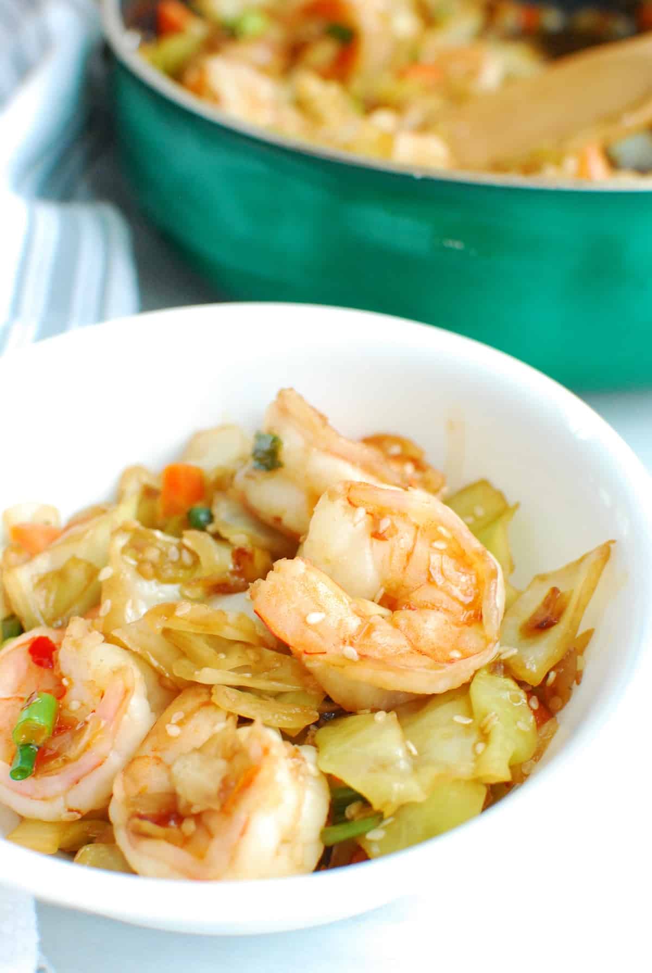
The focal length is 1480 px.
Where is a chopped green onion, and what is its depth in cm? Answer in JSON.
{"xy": [349, 830], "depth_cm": 27.5}
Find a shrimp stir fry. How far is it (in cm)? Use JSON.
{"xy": [386, 594], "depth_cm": 30.5}
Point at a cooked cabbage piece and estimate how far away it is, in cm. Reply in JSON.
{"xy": [171, 571], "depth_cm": 32.7}
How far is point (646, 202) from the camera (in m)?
0.38
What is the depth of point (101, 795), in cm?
28.2
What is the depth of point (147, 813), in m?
0.27
